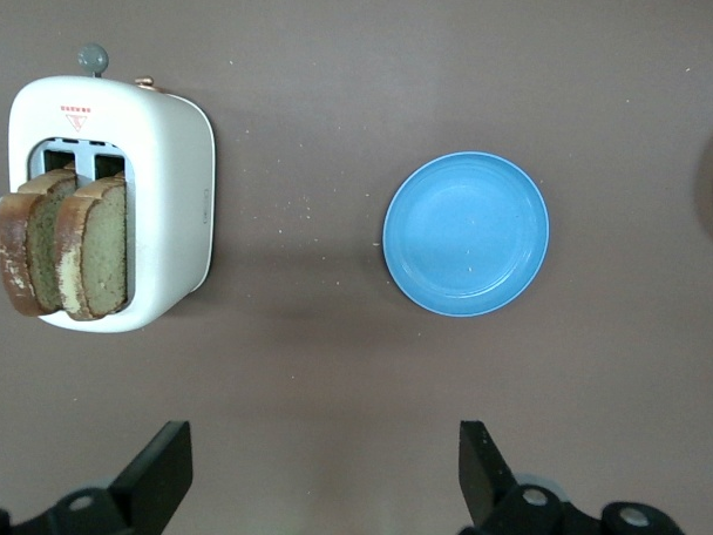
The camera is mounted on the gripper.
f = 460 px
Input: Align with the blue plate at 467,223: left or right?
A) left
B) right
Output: B
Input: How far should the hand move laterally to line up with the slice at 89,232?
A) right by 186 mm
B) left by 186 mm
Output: B
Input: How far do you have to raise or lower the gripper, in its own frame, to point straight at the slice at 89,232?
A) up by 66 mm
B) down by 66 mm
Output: A
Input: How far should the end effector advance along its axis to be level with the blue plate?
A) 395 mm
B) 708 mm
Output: A
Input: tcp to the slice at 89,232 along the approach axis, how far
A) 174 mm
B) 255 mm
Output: A
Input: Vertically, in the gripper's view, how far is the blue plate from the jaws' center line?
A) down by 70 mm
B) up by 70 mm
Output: B
